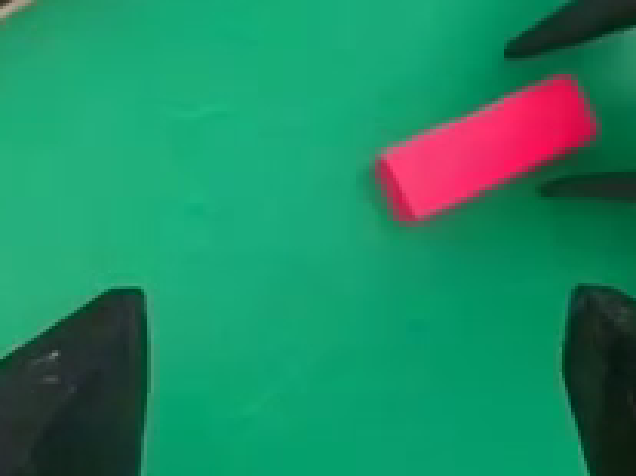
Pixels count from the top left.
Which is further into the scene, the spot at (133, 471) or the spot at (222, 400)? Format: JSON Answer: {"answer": "spot at (222, 400)"}
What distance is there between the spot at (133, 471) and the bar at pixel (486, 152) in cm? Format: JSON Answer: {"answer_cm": 25.2}
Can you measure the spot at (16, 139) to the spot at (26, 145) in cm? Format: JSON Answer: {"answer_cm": 0.4}
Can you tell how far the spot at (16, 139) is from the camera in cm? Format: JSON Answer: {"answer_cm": 30.8}
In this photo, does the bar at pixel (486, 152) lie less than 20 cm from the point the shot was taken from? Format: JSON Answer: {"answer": false}
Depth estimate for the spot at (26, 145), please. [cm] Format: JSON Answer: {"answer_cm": 30.8}
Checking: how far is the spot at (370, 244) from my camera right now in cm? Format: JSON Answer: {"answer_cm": 33.2}
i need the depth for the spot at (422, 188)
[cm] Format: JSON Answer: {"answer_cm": 32.5}
